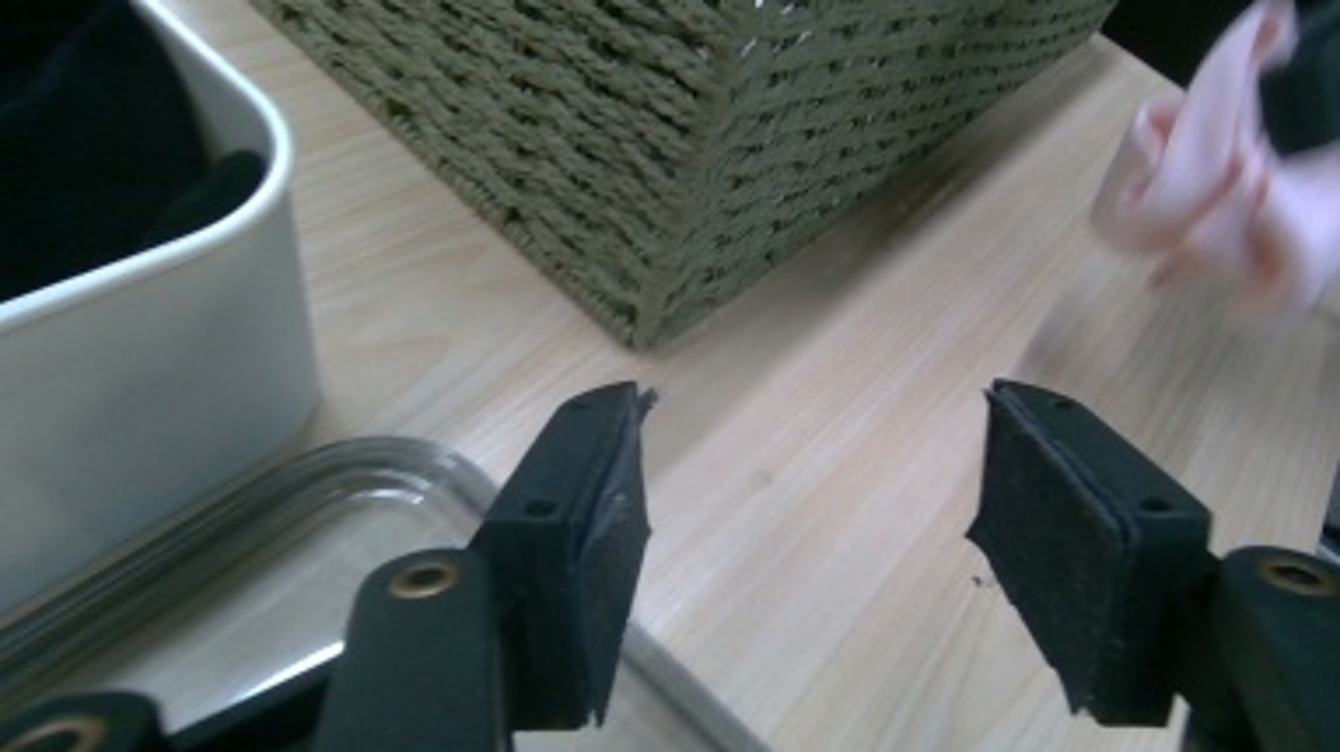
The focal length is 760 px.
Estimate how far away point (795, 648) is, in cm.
18.5
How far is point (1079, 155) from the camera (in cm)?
35.8
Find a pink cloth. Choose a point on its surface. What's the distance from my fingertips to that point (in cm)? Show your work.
Where the fingertips would meet: at (807, 441), depth ≈ 11.4 cm
Pink cloth: at (1243, 215), depth ≈ 17.9 cm
Forward = object depth − fingertip depth = 17.9 − 11.4 = 6.5 cm
Right of the fingertips ≈ 10.9 cm
Down from the fingertips ≈ -4.9 cm
Distance = √(forward² + right² + down²) = √(6.5² + 10.9² + (-4.9)²) = 13.6 cm
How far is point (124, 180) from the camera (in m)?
0.123
